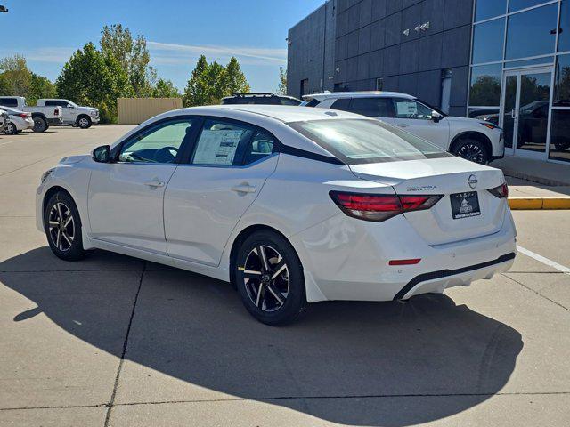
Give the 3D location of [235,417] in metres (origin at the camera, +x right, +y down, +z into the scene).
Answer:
(-0.26, 1.08, 3.44)

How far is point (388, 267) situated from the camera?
417 cm

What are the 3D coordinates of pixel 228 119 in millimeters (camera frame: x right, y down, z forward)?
(-455, -757, 5258)

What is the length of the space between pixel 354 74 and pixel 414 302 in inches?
1148

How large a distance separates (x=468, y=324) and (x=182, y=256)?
2311mm

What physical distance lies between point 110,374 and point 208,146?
82.8 inches

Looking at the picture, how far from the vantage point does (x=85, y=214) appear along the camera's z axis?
6121mm

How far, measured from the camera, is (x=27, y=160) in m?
17.7

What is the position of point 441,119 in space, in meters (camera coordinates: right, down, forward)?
(3.38, -2.03, 14.11)

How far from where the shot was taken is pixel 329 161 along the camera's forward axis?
4.52m

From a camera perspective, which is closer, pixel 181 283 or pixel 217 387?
pixel 217 387

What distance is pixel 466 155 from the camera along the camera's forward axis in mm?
14164

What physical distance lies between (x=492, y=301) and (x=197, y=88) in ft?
215

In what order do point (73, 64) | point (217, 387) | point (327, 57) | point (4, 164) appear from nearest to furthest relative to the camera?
point (217, 387) < point (4, 164) < point (327, 57) < point (73, 64)

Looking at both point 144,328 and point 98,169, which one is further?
point 98,169

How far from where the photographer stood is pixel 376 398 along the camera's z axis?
3686 mm

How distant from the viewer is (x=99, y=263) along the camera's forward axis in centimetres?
644

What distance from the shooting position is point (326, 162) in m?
4.53

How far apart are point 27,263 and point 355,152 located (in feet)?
11.9

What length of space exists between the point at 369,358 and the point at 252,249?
1156 mm

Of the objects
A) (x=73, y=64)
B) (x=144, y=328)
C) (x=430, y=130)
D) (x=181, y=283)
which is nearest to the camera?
(x=144, y=328)

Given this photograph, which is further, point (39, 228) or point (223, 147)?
point (39, 228)

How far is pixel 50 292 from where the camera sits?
550cm
